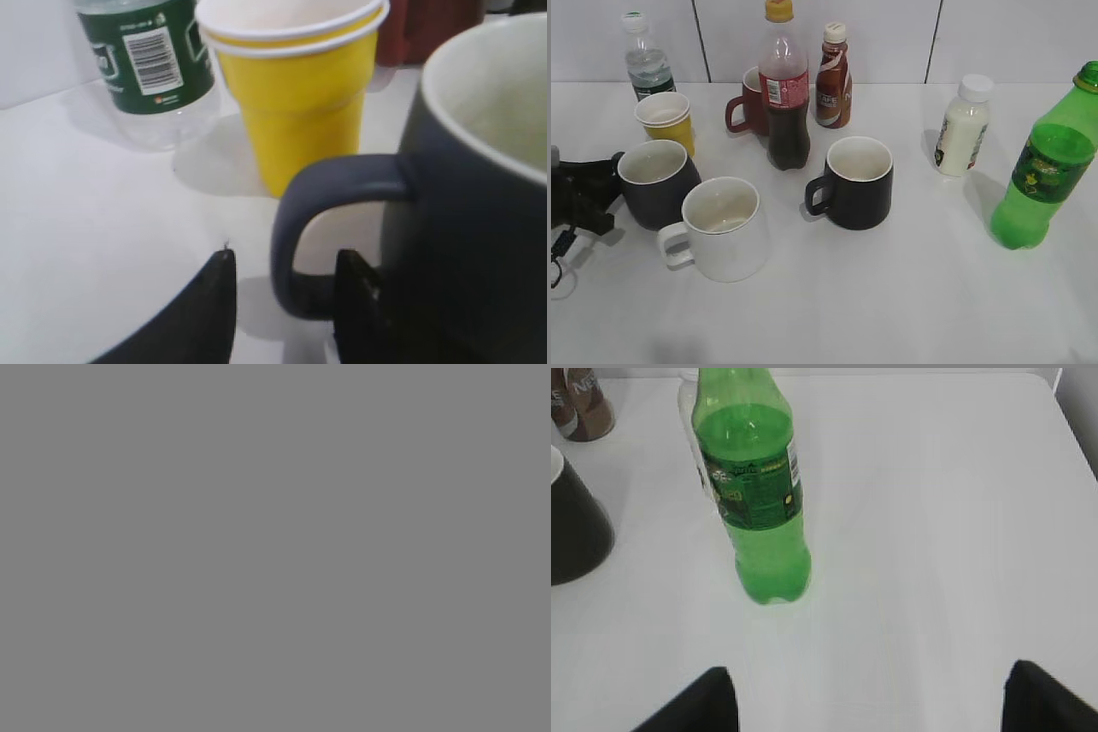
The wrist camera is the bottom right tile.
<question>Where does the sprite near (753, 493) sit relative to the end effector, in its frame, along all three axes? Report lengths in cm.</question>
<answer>Left by 6.7cm, then up by 0.5cm, then forward by 20.3cm.</answer>
